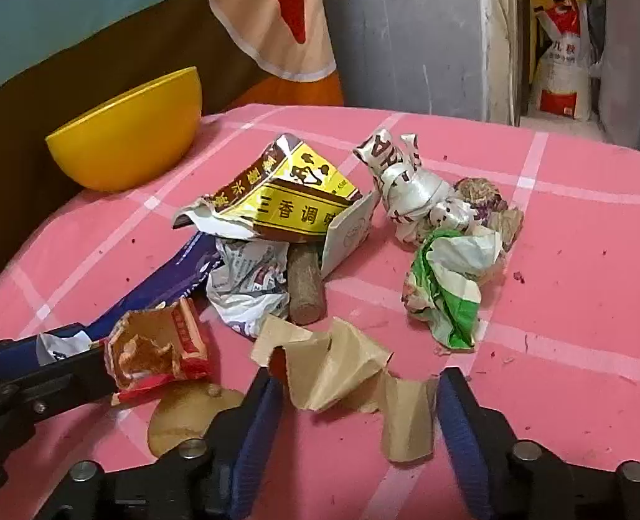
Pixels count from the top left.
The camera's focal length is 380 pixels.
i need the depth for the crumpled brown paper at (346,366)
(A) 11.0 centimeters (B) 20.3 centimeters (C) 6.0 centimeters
(A) 11.0 centimeters
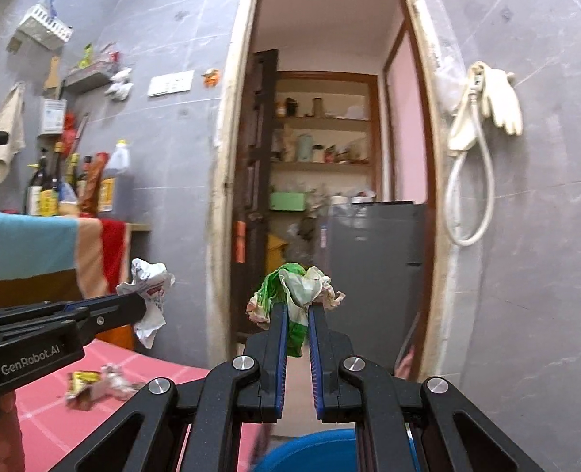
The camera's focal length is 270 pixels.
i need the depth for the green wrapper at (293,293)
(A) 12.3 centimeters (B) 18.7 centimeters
(A) 12.3 centimeters
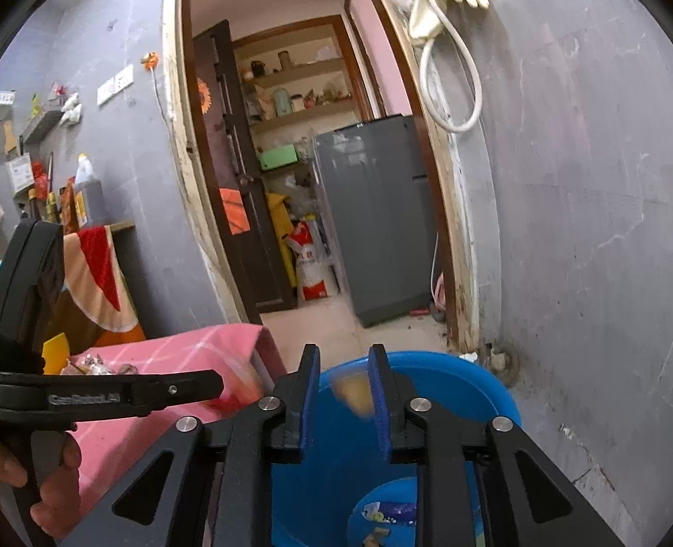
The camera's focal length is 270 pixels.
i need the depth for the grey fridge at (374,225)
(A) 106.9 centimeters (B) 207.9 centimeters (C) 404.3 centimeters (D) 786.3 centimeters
(A) 106.9 centimeters
